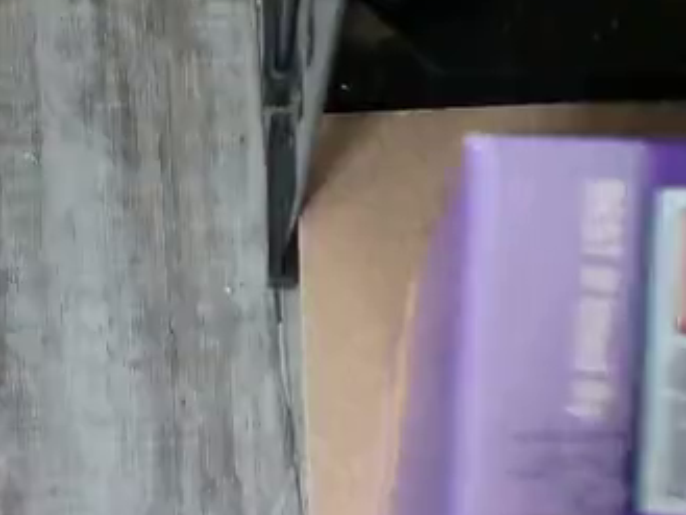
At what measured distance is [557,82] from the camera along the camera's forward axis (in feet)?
0.98

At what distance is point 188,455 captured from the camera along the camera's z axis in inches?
14.19

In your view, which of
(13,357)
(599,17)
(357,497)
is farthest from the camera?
(13,357)

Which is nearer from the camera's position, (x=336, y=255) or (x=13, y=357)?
(x=336, y=255)

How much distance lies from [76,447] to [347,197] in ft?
0.39

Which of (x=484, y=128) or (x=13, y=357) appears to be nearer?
(x=484, y=128)

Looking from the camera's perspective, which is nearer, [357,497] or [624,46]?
[624,46]

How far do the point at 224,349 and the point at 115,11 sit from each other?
0.11 metres

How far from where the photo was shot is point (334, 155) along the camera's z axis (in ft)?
1.00

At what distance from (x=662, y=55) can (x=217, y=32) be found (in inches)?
6.14

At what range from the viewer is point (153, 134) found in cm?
37.6

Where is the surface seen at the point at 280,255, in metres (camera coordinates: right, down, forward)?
(-0.018, -0.001, 0.362)

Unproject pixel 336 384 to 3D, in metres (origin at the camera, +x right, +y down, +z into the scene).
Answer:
(-0.001, 0.030, 0.294)

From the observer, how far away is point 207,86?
0.38 meters

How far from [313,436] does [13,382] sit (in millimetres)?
110

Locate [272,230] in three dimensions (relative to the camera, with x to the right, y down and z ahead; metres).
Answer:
(-0.021, -0.008, 0.367)

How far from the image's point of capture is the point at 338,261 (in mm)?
300

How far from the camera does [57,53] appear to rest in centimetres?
37.7

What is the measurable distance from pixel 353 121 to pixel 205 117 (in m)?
0.09

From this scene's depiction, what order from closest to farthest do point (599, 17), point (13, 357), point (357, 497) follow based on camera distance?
1. point (599, 17)
2. point (357, 497)
3. point (13, 357)

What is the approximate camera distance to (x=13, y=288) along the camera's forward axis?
1.193ft

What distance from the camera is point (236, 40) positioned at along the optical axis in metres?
0.38

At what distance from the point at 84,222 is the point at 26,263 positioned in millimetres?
21
